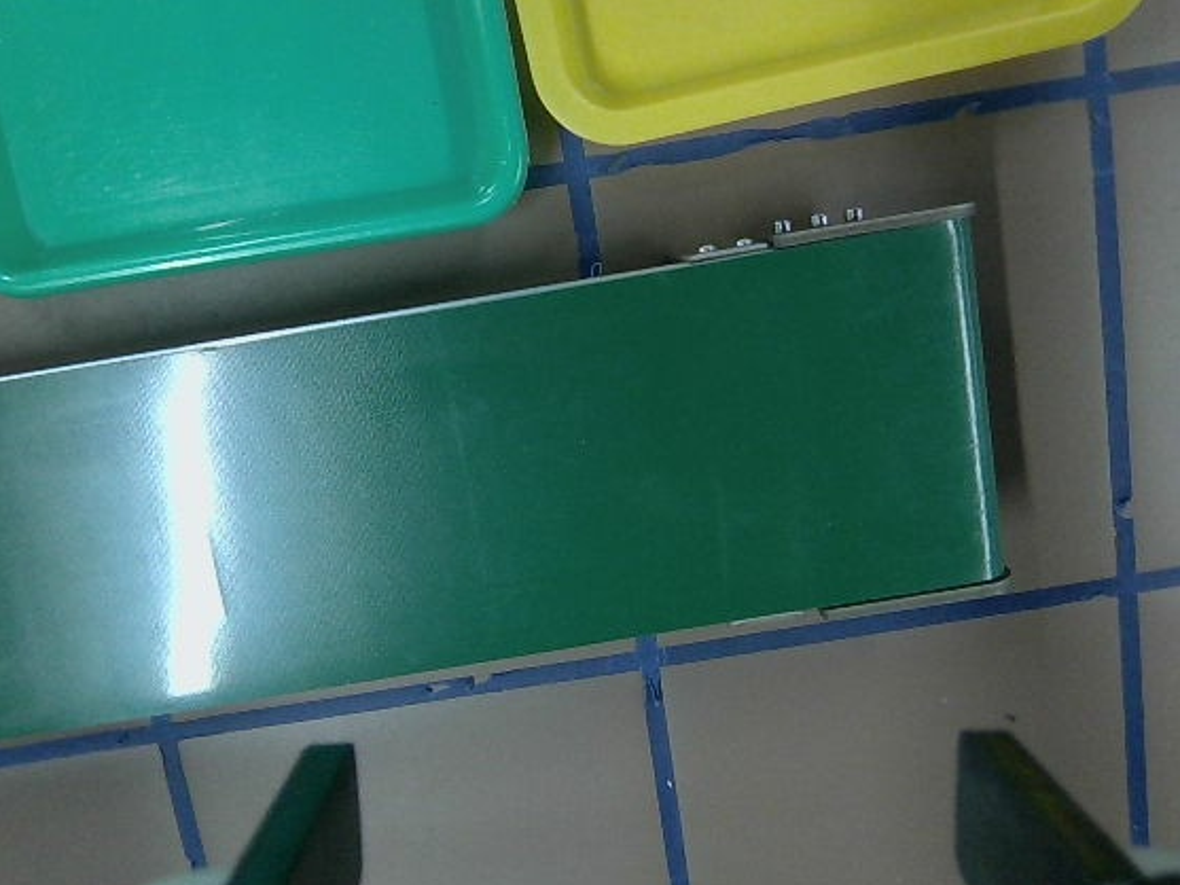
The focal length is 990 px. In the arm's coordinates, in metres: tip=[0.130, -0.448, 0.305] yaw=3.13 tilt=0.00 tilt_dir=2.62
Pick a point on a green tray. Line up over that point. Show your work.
Green tray: pixel (166, 85)
Spot straight below the gripper: (607, 481)
Error right in the picture ≈ -0.190 m
Error up in the picture ≈ 0.172 m
Picture right, in the arm's axes = (cos(yaw), sin(yaw)) = (cos(3.13), sin(3.13)) = (-1.000, 0.012)
Picture up, in the arm's axes = (-sin(yaw), cos(yaw)) = (-0.012, -1.000)
Move = error right * picture right + error up * picture up = -0.190 * (-1.000, 0.012) + 0.172 * (-0.012, -1.000) = (0.188, -0.174) m
New position = tip + move = (0.130, -0.448) + (0.188, -0.174) = (0.318, -0.622) m
Distance to move = sqrt(0.188^2 + (-0.174)^2) = 0.256 m
Lined up already (within 0.02 m)? 0.256 >= 0.02, so no
